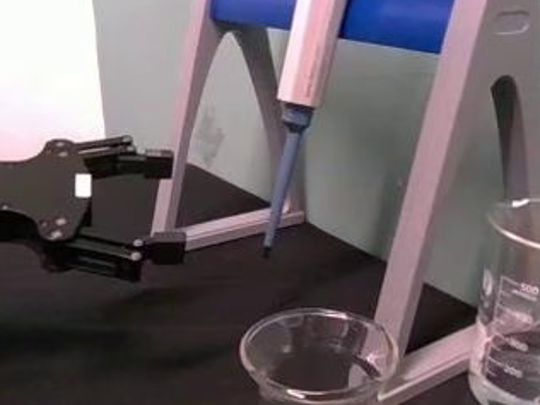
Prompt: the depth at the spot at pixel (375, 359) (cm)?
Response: 19.7 cm

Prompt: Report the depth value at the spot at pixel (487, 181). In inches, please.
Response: 19.5 in

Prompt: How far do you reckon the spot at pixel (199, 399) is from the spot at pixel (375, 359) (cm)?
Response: 23.1 cm

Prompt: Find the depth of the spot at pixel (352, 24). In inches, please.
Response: 16.9 in

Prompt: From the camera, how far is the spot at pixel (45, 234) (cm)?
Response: 35.3 cm

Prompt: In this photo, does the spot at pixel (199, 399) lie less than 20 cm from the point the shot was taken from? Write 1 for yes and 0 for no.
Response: 0

